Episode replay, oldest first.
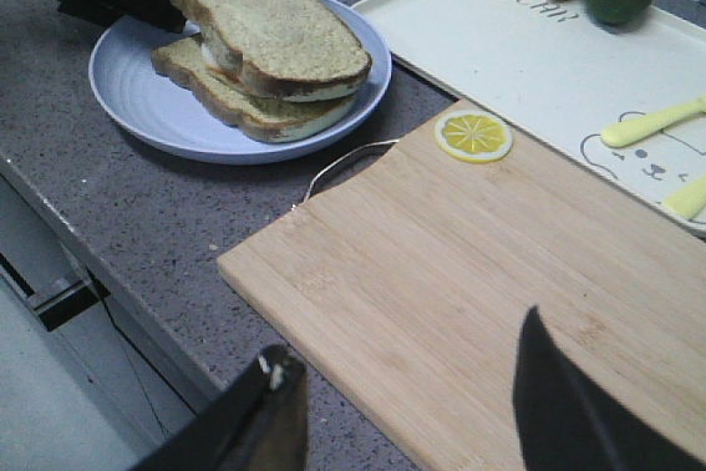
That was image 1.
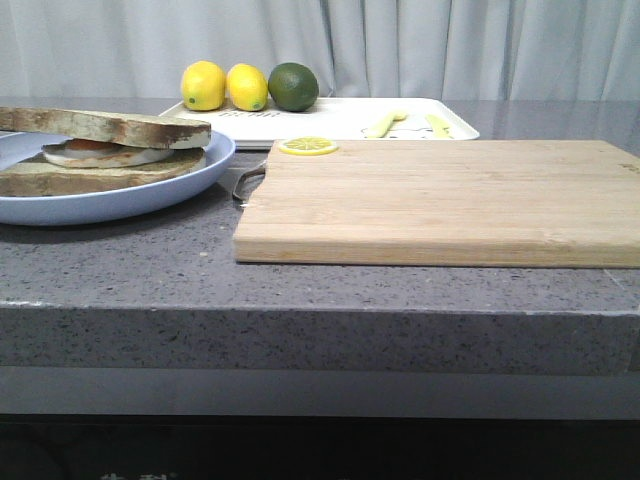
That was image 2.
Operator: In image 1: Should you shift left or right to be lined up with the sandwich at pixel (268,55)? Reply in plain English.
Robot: Looks like left.
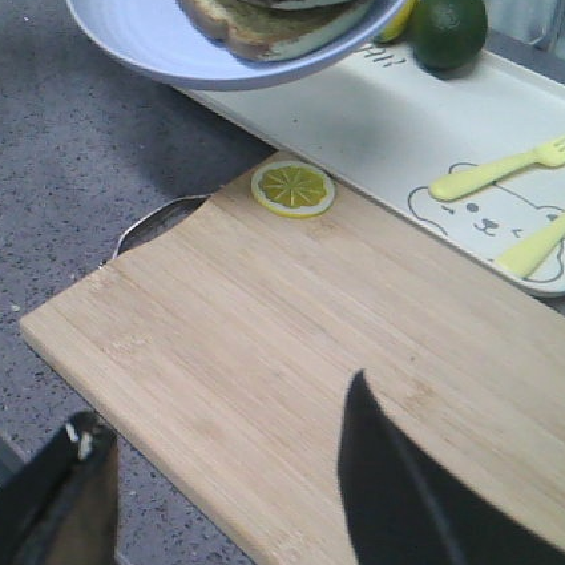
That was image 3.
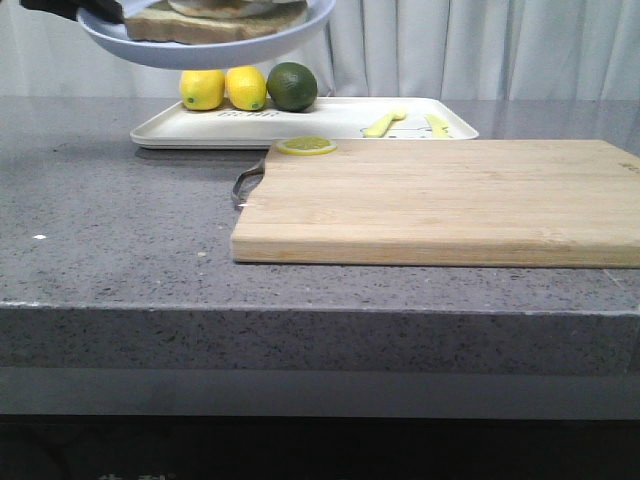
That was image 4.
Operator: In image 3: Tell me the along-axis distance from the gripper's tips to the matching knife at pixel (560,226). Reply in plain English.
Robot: Looks like 35.9 centimetres.
